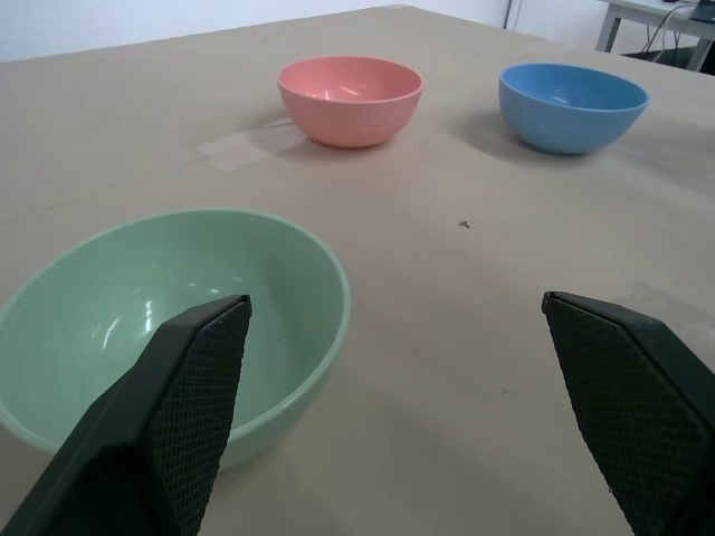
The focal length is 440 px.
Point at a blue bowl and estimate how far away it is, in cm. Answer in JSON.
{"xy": [601, 99], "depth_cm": 42.7}
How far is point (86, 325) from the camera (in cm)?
19.7
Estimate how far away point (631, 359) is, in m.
0.071
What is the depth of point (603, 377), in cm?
7.9
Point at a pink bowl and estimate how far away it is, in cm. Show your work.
Position in the image: (375, 111)
Opposite edges: (284, 101), (418, 101)
Span in the image = 418 - 284 = 134 px
Actual span: about 11.3 cm
Depth = focal length * actual span / span in the image = 440 * 11.3 / 134 = 37.1 cm
